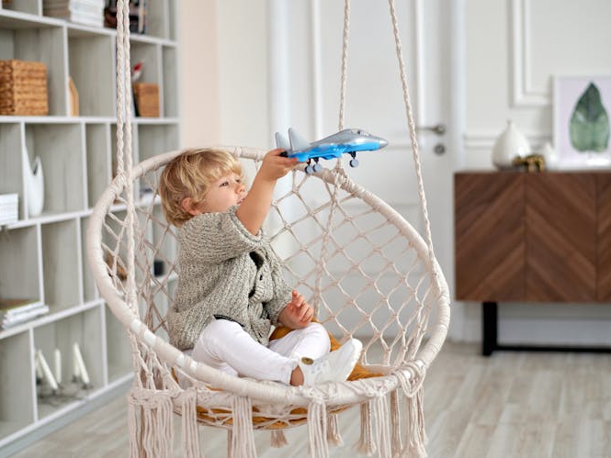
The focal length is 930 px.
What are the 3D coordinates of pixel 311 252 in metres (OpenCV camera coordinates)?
(0.03, 0.12, 4.49)

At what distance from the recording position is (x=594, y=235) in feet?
12.5

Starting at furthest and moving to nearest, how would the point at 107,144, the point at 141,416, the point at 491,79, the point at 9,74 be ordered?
the point at 491,79, the point at 107,144, the point at 9,74, the point at 141,416

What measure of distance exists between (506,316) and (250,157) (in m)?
2.18

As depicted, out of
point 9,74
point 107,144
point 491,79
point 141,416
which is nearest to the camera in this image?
point 141,416

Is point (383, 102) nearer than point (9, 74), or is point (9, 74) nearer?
point (9, 74)

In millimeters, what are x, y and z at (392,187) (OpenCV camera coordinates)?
(414, -196, 4405)

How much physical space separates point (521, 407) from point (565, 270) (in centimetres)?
84

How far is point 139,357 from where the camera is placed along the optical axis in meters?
1.82

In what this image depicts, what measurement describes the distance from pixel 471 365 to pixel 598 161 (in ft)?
3.46

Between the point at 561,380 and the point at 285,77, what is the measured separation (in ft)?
6.34

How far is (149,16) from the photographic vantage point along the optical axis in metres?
3.89

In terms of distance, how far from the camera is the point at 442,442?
2.86 metres

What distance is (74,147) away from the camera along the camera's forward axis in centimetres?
325

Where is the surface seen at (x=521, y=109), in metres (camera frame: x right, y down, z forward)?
(0.96, -0.53, 4.16)

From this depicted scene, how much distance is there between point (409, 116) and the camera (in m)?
2.10

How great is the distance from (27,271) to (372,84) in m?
1.99

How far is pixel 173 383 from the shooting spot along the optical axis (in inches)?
71.8

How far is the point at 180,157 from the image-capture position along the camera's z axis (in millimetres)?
2228

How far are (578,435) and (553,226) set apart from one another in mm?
1155

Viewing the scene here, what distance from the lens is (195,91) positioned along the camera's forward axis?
453 cm

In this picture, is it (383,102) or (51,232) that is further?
(383,102)
